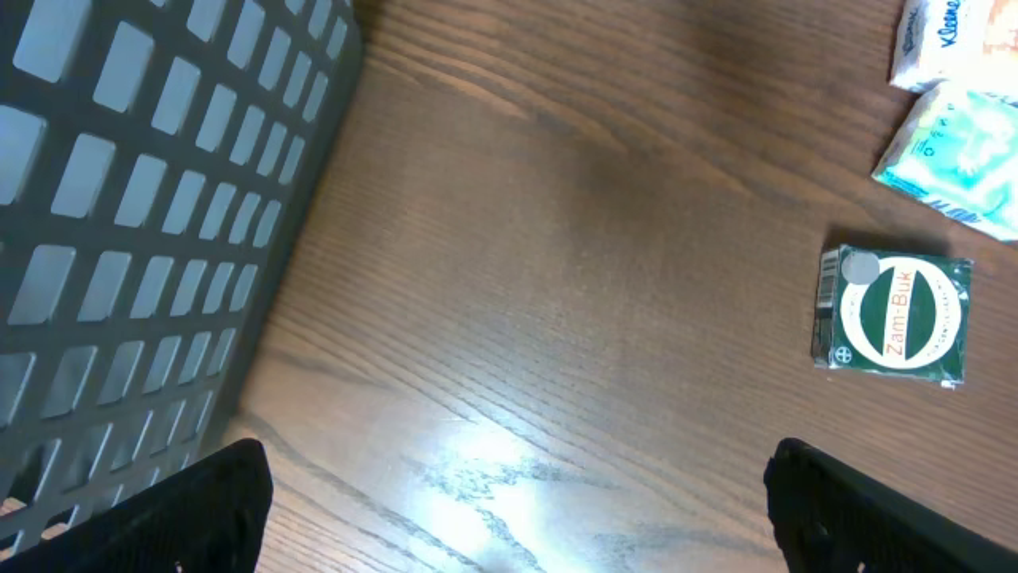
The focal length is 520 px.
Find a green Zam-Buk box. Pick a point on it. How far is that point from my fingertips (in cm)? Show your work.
Where the fingertips would meet: pixel (507, 470), depth ≈ 9.5 cm
Green Zam-Buk box: pixel (893, 295), depth ≈ 25.6 cm
Ahead = object depth - fingertip depth = 25.6 - 9.5 = 16.1 cm
Right of the fingertips ≈ 19.2 cm
Down from the fingertips ≈ -3.0 cm
Total distance = √(ahead² + right² + down²) = √(16.1² + 19.2² + (-3.0)²) = 25.2 cm
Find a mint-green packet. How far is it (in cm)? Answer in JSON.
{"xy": [948, 161], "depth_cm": 25.2}
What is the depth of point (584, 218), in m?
0.303
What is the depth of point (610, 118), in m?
0.304
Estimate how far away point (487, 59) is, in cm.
31.6
